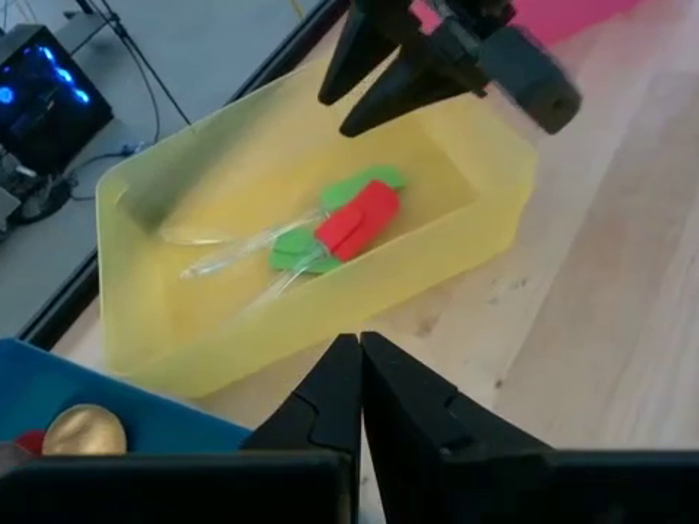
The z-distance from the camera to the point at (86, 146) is 89.2 inches.
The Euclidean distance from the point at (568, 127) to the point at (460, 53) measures 5.9 inches.
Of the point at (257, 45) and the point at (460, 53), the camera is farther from the point at (257, 45).
